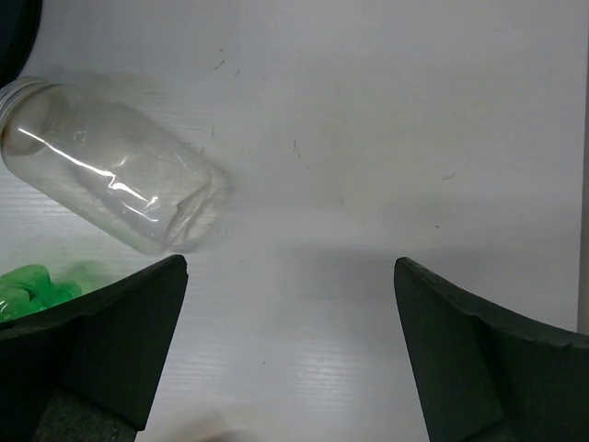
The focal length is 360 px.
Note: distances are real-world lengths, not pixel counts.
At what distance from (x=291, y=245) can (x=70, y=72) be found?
211 millimetres

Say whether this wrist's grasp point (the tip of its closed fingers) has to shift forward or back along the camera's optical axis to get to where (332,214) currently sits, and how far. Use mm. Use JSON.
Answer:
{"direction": "forward", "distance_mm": 129}

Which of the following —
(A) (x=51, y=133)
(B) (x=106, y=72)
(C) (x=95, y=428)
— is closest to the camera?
(C) (x=95, y=428)

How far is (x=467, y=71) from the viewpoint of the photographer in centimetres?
28.1

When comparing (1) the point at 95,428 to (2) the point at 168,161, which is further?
(2) the point at 168,161

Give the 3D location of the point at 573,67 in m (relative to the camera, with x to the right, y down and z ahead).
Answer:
(0.216, -0.120, 0.285)

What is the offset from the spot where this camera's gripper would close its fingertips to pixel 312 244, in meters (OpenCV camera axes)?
(0.013, 0.001, 0.129)

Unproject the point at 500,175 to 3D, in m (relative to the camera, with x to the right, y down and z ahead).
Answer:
(0.156, -0.034, 0.283)

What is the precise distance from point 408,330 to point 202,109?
0.723 feet

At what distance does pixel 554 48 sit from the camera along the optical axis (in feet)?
0.931

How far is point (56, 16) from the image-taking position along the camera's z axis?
267 mm

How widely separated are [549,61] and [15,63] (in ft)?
1.341

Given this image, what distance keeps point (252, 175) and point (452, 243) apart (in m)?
0.164

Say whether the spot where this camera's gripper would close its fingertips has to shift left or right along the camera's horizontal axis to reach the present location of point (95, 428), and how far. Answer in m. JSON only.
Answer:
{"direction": "left", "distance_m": 0.045}

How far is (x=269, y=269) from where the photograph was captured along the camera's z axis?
0.277 metres

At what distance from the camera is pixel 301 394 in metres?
0.278

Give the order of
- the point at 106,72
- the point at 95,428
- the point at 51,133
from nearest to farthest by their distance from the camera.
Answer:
the point at 95,428 < the point at 51,133 < the point at 106,72

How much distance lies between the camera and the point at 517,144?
0.284 meters

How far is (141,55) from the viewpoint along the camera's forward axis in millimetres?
270

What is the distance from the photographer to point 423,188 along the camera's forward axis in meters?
0.281

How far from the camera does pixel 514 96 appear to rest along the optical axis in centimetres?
28.3

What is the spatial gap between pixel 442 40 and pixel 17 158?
312 millimetres

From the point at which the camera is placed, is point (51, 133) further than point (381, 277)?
No

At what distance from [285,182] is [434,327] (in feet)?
0.622

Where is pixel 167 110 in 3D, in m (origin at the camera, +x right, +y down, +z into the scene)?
(-0.103, -0.081, 0.272)

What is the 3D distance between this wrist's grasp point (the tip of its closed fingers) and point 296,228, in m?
0.128
